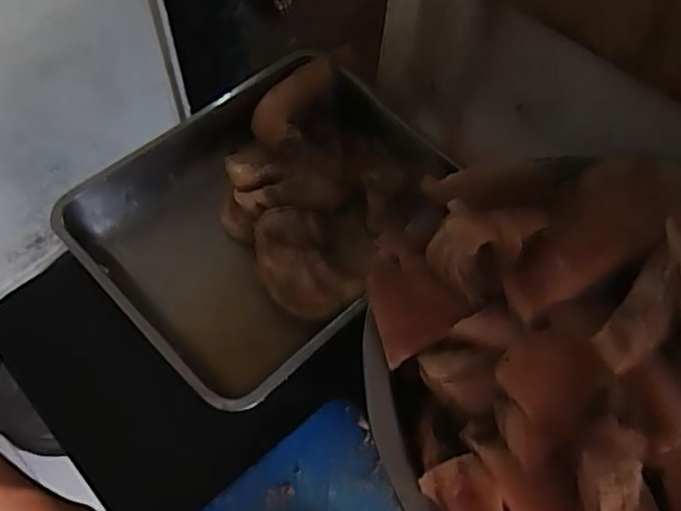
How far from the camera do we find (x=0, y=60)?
45.41 inches

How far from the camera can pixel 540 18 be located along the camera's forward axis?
0.713 m

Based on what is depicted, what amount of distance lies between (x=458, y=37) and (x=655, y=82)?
0.277 metres

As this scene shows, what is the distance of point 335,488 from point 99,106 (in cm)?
104.8

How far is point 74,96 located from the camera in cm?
127.7

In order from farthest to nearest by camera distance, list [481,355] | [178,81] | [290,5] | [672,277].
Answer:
[290,5] → [178,81] → [481,355] → [672,277]

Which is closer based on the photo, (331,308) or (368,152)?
(331,308)

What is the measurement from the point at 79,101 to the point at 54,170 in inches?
6.99

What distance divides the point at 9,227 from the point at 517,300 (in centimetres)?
129.3

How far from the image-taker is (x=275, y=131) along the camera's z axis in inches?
30.72

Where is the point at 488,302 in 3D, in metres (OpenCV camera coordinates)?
(0.132, 0.042, 0.546)

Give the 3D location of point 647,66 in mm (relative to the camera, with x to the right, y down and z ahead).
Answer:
(303, -187, 604)

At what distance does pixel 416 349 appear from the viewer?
1.802 feet

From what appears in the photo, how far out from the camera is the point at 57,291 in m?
0.746

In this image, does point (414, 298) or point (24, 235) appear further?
point (24, 235)

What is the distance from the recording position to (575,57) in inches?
28.11

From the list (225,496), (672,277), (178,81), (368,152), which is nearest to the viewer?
(672,277)

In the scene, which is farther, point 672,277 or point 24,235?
point 24,235

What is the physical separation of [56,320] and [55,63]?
69.8 cm

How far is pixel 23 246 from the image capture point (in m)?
1.453

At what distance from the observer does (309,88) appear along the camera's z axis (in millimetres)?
804

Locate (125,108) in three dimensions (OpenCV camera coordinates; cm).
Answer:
(-49.5, -33.8, 140.6)

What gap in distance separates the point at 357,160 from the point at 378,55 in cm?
18.9
